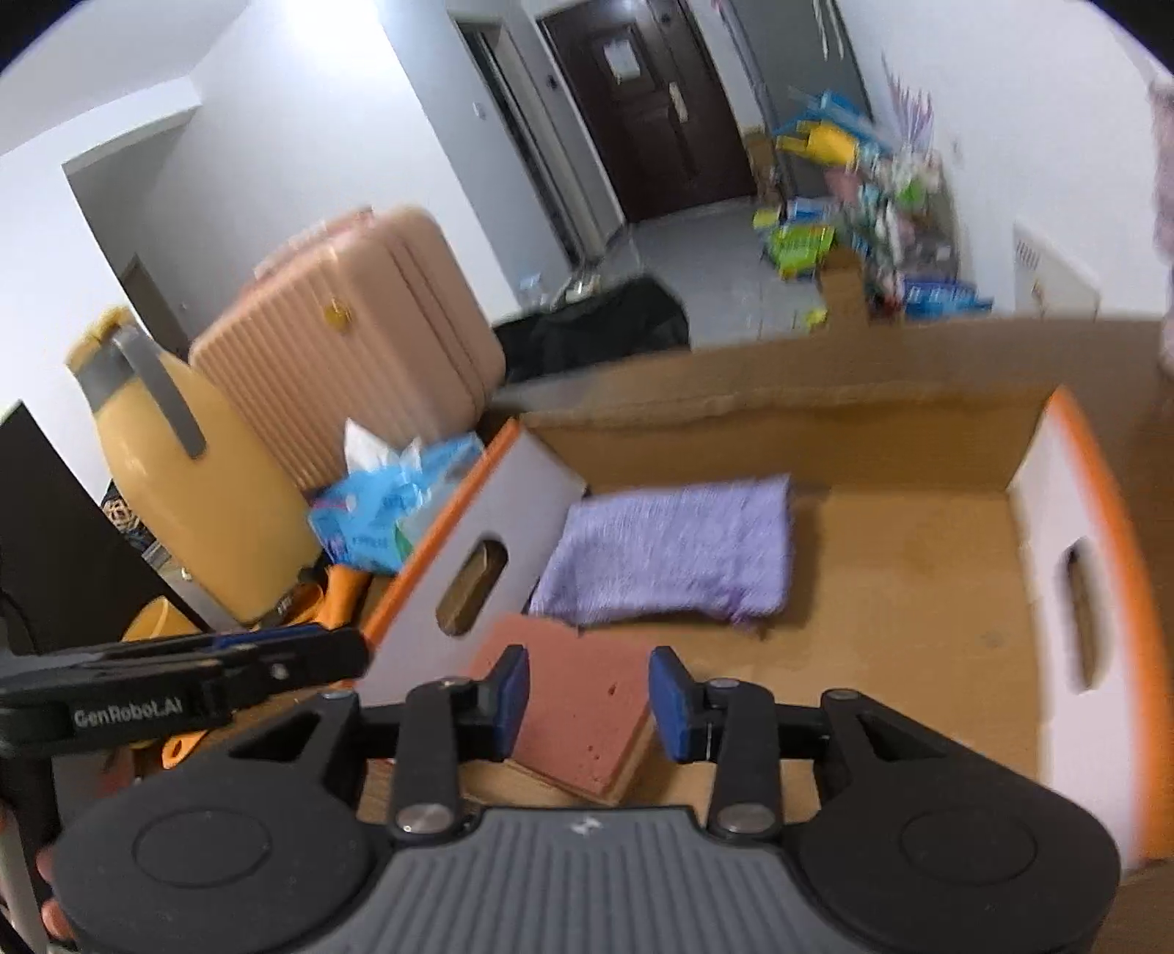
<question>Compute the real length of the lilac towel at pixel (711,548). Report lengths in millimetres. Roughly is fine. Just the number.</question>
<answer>123</answer>
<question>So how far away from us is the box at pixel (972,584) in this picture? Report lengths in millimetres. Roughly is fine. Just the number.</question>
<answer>217</answer>
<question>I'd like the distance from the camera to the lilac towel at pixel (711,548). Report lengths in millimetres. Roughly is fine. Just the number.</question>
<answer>260</answer>
